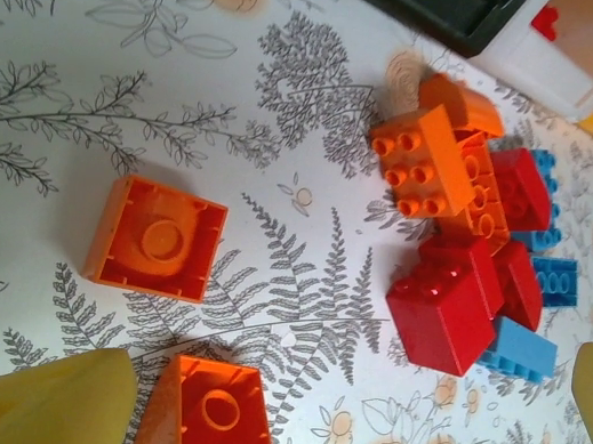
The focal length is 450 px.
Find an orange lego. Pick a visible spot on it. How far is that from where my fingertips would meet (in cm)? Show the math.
Where the fingertips would meet: pixel (354, 365), depth ≈ 9.4 cm
Orange lego: pixel (157, 235), depth ≈ 13.3 cm
Forward = object depth - fingertip depth = 13.3 - 9.4 = 3.9 cm
Right of the fingertips ≈ -5.8 cm
Down from the fingertips ≈ -2.5 cm
Total distance = √(forward² + right² + down²) = √(3.9² + (-5.8)² + (-2.5)²) = 7.4 cm
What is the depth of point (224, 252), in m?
0.162
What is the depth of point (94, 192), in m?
0.136
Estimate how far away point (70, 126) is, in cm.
13.3
